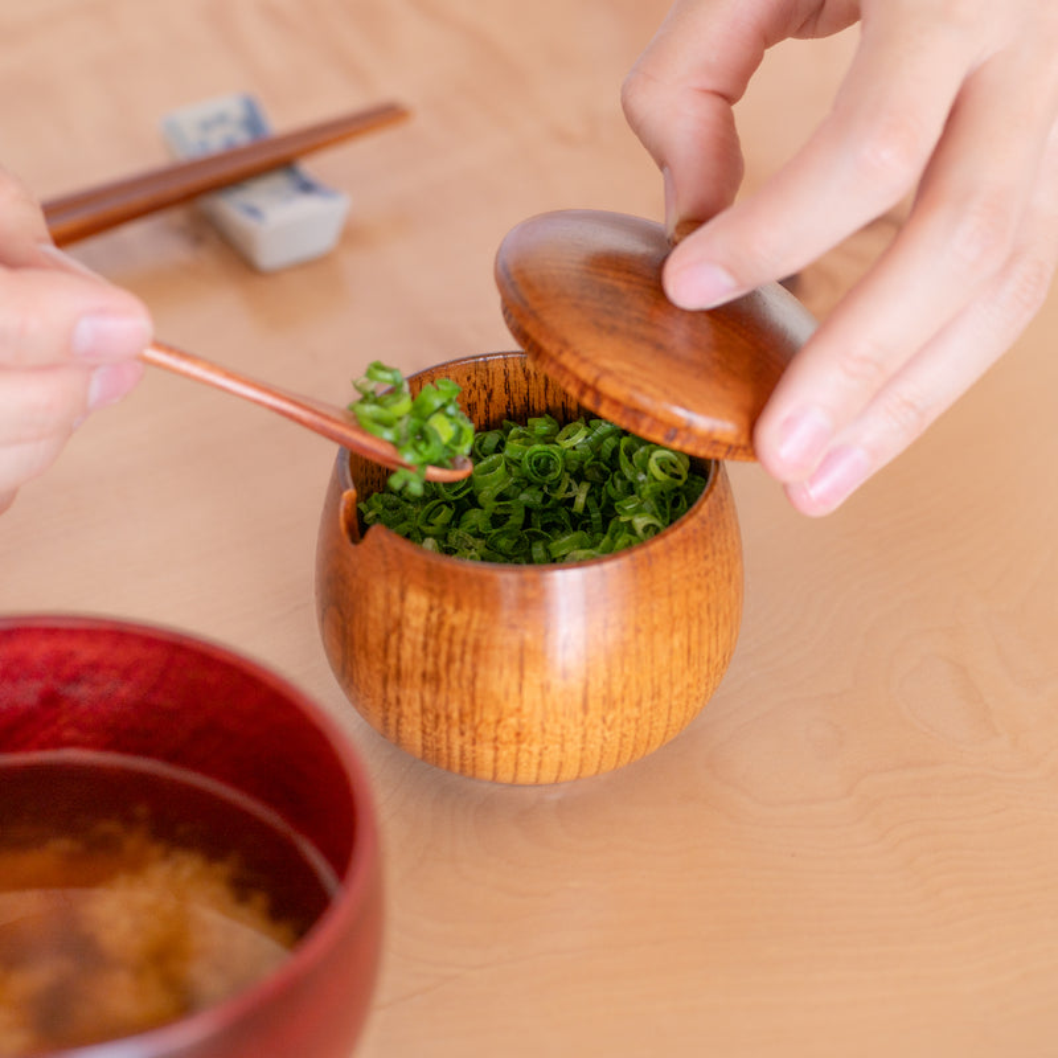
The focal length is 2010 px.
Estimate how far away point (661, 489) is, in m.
0.36
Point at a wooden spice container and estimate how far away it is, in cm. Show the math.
Pixel: (590, 615)
Opposite edges: (455, 770), (661, 230)
Span in pixels = √((661 − 455)² + (770 − 230)²) = 578 px
Physical span ≈ 9.5 cm
Distance = focal length × physical span / span in pixels = 2010 × 9.5 / 578 = 33.0 cm
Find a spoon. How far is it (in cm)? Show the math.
Pixel: (294, 410)
Opposite edges: (146, 349), (463, 476)
Span in pixels = √((463 − 146)² + (476 − 349)²) = 341 px
Physical span ≈ 5.6 cm
Distance = focal length × physical span / span in pixels = 2010 × 5.6 / 341 = 33.0 cm
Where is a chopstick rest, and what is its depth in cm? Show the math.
Pixel: (258, 201)
Opposite edges: (185, 106), (318, 257)
Span in pixels = √((318 − 185)² + (257 − 106)²) = 201 px
Physical span ≈ 5.0 cm
Distance = focal length × physical span / span in pixels = 2010 × 5.0 / 201 = 50.0 cm
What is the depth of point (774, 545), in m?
0.41
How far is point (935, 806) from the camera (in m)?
0.35
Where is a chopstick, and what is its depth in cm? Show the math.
Pixel: (200, 175)
Opposite edges: (49, 225), (409, 111)
Span in pixels = √((409 − 49)² + (225 − 111)²) = 378 px
Physical span ≈ 9.4 cm
Distance = focal length × physical span / span in pixels = 2010 × 9.4 / 378 = 50.0 cm
